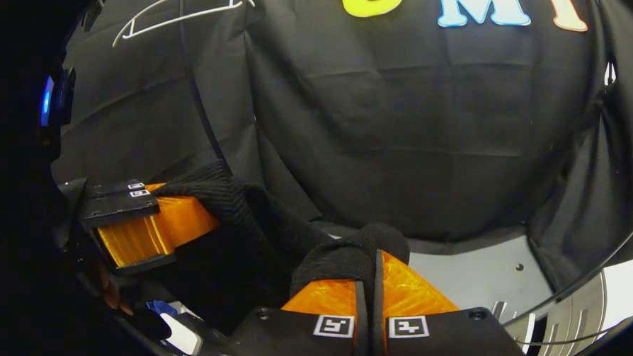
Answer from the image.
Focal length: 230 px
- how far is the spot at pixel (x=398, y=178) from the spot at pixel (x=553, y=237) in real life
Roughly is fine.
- 86 cm.
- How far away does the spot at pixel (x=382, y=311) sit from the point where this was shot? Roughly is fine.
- 8 cm.
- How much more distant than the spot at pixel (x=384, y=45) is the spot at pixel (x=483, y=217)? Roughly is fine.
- 13 cm.
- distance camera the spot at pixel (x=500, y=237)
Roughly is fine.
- 84 cm.
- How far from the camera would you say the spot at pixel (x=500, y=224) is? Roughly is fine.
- 82 cm.
